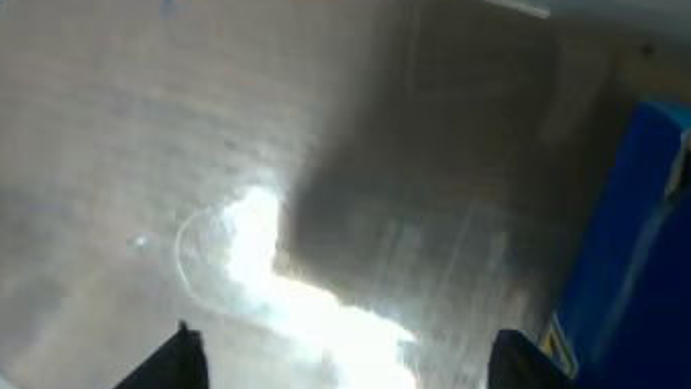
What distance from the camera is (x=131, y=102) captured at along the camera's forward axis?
4.65 inches

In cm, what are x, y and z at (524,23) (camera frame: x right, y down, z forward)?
(2.8, -2.7, 10.2)

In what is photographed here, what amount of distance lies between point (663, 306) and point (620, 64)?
0.041m

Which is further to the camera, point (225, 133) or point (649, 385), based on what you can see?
point (225, 133)

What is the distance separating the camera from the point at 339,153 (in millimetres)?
114

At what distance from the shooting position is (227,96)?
114 mm

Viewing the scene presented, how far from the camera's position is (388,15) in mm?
105

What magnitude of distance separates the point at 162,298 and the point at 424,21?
0.235 ft

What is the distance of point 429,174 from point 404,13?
27 mm

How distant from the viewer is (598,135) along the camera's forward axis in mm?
105

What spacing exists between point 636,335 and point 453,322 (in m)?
0.042

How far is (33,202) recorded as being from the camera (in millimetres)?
128

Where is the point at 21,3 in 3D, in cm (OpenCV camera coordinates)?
(-5.9, -3.5, 11.7)

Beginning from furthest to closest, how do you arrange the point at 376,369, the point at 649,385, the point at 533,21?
the point at 376,369
the point at 533,21
the point at 649,385

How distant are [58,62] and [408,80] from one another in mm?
64

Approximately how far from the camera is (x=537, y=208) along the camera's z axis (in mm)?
110

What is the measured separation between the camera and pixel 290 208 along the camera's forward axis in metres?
0.118

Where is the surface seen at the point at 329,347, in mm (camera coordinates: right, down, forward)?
(-3, 28, 125)

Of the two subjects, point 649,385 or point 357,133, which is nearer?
point 649,385

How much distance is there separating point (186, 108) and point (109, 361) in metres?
0.055

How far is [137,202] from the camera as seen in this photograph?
12.4 cm

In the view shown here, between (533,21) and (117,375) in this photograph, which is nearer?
(533,21)

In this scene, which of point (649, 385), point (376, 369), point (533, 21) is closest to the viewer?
point (649, 385)
